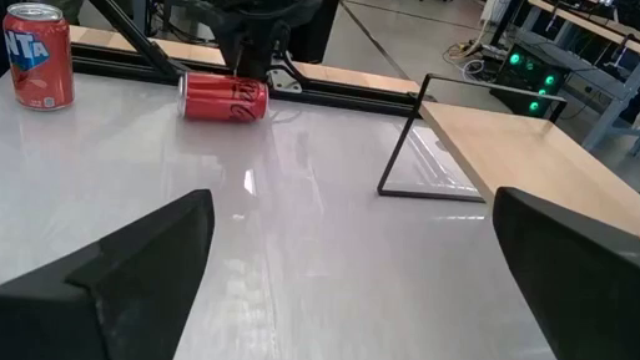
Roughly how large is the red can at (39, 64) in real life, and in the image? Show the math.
True size ≈ 12.7 cm
Endpoints: (33, 3), (44, 108)
Apparent size = √((44 - 33)² + (108 - 3)²) = 106 px
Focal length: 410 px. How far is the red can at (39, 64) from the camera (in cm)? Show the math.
Distance = focal length · true size / apparent size = 410 · 12.7 / 106 = 49.1 cm
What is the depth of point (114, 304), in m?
0.06
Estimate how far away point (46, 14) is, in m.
0.48
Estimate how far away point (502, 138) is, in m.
0.45
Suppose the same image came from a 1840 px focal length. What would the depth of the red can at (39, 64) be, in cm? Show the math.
Distance = focal length · true size / apparent size = 1840 · 12.7 / 106 = 220.5 cm
